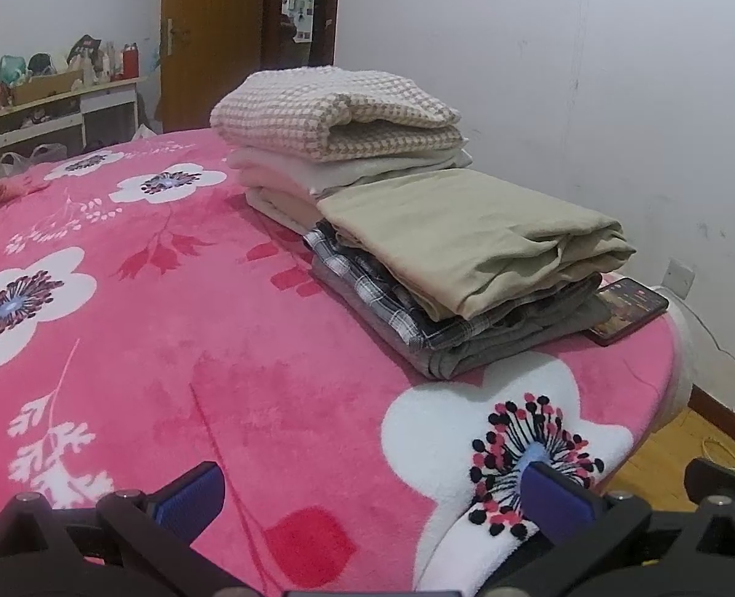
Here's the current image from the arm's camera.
Q: In this photo, does the pink floral blanket at (172, 320) lie less than 40 in from the point the shot was taken from?
A. Yes
B. No
A: A
Q: What's the range from the camera to the point at (692, 286)?
A. 21.2 in
B. 80.6 in
C. 41.3 in
A: C
Q: How far off is the point at (210, 246) from whoever took this picture?
A. 38.2 in
B. 23.2 in
A: B
Q: Which of these is closer to the viewer: the point at (50, 310) or the point at (413, 536)?
A. the point at (413, 536)
B. the point at (50, 310)
A: A
Q: What's the depth to the point at (489, 32)?
A. 91.6 in
B. 52.8 in
A: B
Q: What's farther from the viewpoint: the point at (619, 333) or the point at (681, 43)?
A. the point at (619, 333)
B. the point at (681, 43)
A: B
Q: If you measured straight from the point at (692, 286) to the pink floral blanket at (172, 320) with a ruler, what would you get?
A. 49.9 in
B. 103.0 in
A: A
